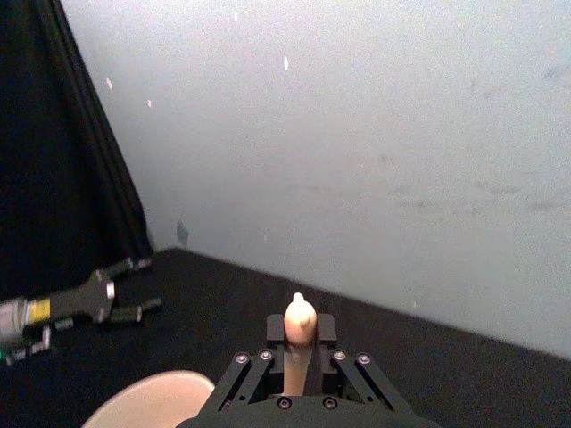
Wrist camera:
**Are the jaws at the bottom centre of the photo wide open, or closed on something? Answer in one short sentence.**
The jaws are closed on something.

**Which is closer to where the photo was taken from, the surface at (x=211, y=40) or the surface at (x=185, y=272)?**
surface at (x=211, y=40)

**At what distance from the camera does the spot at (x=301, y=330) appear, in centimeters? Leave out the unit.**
14.8

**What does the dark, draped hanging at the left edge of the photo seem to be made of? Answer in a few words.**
Black fabric

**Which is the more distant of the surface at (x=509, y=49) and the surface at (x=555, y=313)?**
surface at (x=555, y=313)

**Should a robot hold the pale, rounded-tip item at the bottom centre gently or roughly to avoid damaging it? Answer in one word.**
Gently

